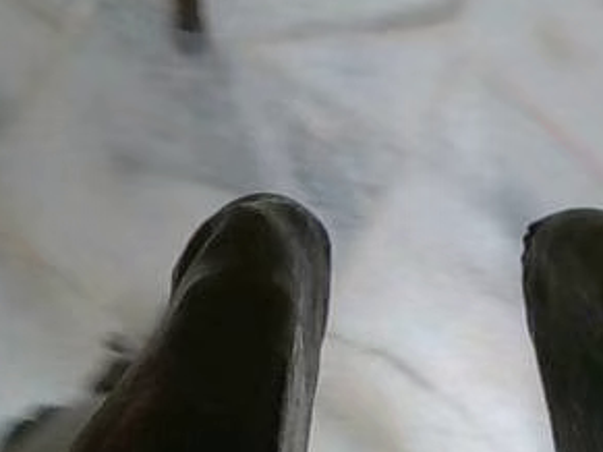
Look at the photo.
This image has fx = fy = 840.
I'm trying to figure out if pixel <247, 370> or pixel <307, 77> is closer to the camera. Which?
pixel <247, 370>
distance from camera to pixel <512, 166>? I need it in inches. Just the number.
26.2
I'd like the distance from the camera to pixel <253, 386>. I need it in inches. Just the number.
2.5
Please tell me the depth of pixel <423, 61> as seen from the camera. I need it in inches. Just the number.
26.2
